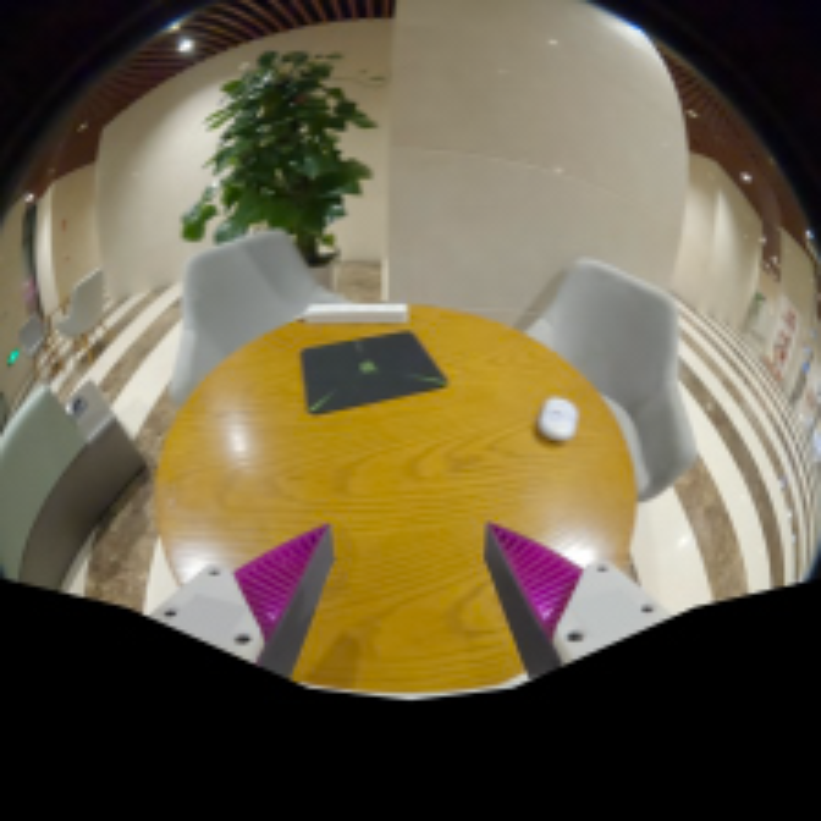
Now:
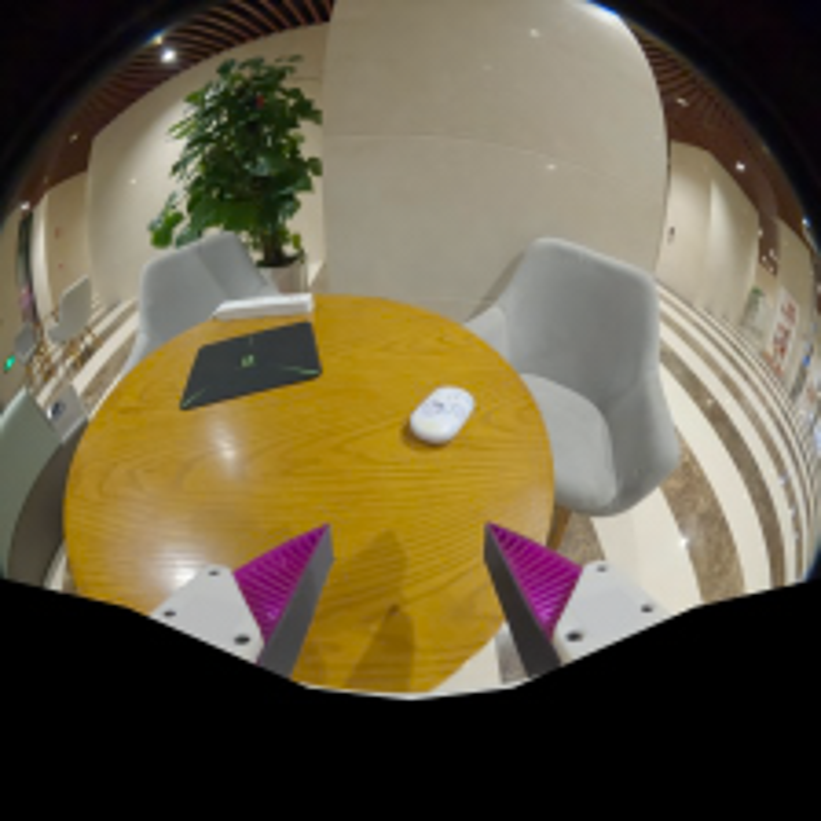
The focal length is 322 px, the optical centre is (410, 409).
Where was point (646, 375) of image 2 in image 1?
[668, 384]
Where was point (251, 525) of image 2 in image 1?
[439, 516]
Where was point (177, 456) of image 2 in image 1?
[329, 460]
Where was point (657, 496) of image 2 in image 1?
[670, 491]
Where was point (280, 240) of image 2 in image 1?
[317, 239]
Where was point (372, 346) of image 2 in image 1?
[479, 359]
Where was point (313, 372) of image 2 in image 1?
[436, 380]
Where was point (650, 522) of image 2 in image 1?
[663, 514]
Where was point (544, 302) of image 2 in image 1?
[583, 317]
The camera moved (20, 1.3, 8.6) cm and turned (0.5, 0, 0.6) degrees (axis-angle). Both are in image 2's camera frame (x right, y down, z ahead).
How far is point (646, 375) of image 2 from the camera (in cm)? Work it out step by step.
Same point in image 1: (668, 384)
Lens distortion: too large to triangulate
Depth by eye ≈ 78.2 cm
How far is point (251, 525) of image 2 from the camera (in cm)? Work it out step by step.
Same point in image 1: (439, 516)
Lens distortion: too large to triangulate
Depth by eye ≈ 28.4 cm
